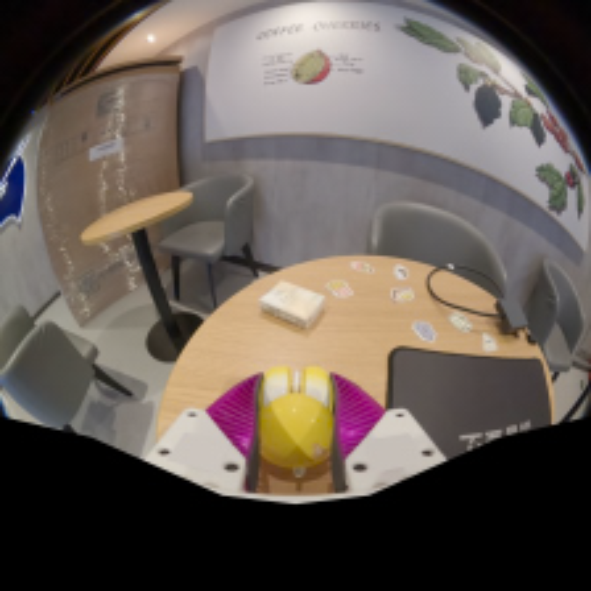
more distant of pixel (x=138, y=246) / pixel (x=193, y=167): Pixel (x=193, y=167).
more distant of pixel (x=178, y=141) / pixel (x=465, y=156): Pixel (x=178, y=141).
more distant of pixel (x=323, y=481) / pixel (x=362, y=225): Pixel (x=362, y=225).
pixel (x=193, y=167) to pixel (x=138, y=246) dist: 107.1 cm.
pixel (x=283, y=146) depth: 118.0 cm.
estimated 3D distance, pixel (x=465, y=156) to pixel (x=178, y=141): 204.7 cm.
